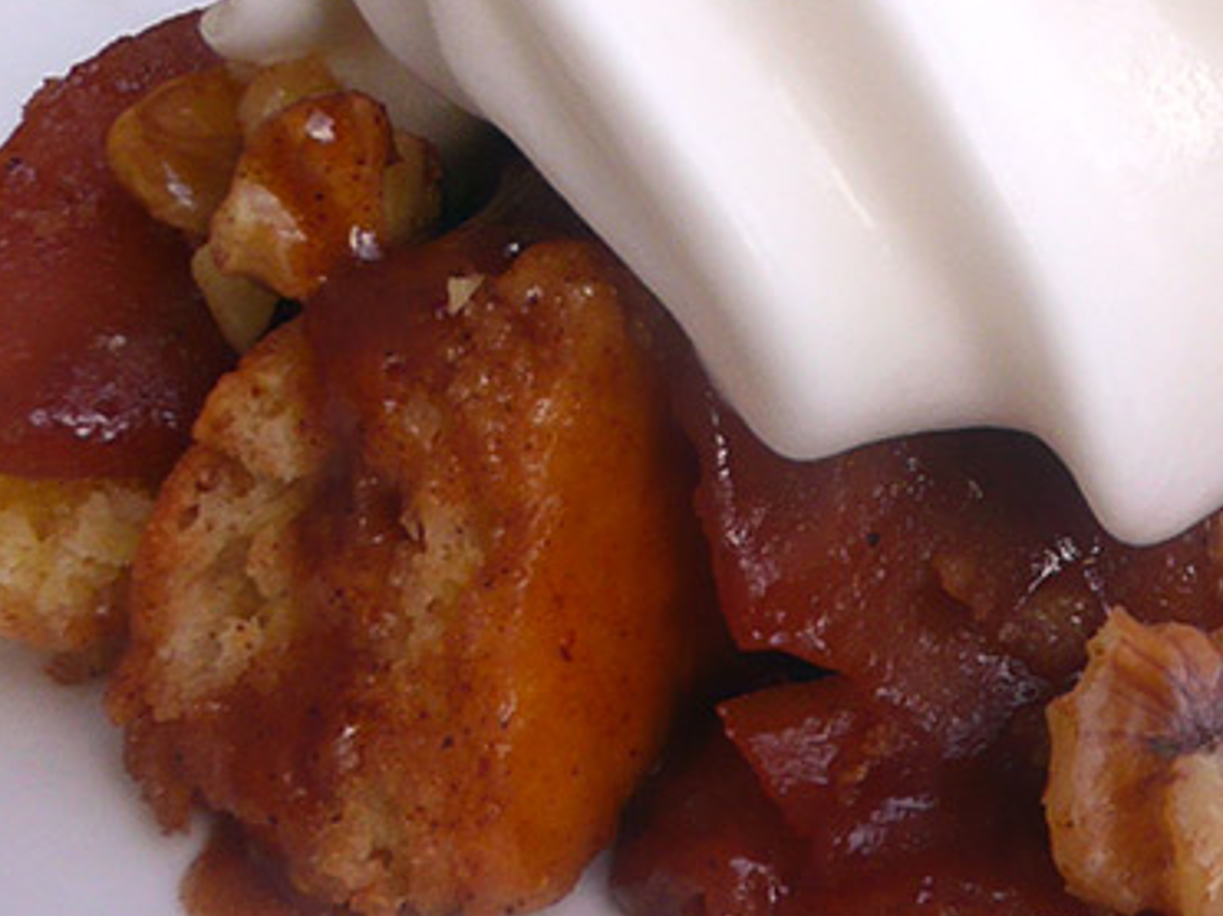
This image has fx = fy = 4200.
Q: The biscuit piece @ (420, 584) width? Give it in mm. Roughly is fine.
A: Something like 31 mm.
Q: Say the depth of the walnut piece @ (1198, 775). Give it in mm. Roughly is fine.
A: It's about 226 mm away.
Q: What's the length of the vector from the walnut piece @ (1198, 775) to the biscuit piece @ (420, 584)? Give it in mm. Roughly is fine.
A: 46 mm or so.
